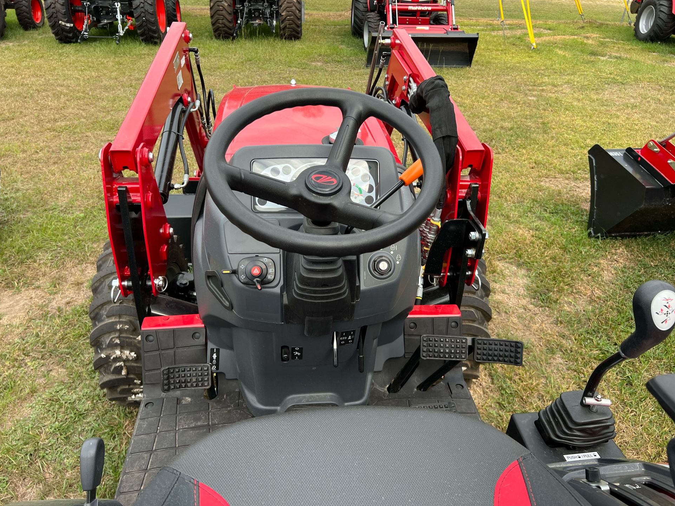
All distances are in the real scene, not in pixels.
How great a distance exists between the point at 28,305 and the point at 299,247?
2390 millimetres

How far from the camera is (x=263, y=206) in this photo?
5.68 feet

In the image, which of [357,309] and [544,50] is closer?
[357,309]

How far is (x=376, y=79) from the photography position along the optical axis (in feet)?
10.9

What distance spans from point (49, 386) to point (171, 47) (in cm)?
173

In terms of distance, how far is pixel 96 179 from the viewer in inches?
168

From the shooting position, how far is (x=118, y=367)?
2.12m

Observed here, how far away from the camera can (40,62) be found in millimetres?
7318

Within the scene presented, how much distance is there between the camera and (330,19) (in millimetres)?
11600

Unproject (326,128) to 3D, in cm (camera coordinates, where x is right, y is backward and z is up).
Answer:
(-5, -236, 57)

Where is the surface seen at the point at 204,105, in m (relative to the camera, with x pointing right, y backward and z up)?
(-0.90, -3.55, 1.01)

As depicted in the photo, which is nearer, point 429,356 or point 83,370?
point 429,356

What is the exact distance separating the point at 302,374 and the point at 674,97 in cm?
729

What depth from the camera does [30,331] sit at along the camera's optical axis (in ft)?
9.00

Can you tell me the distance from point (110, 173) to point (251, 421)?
1.16m

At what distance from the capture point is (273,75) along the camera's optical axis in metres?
7.07

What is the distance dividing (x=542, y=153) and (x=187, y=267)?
389 centimetres

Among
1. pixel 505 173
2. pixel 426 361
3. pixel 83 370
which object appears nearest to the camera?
pixel 426 361

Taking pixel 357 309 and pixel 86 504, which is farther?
pixel 357 309

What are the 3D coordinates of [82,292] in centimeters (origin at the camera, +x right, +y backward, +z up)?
(-149, -304, -23)

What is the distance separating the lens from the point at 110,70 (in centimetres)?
708

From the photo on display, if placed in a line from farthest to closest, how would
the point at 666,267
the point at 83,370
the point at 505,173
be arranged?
the point at 505,173 → the point at 666,267 → the point at 83,370

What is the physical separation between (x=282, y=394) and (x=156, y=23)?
304 inches
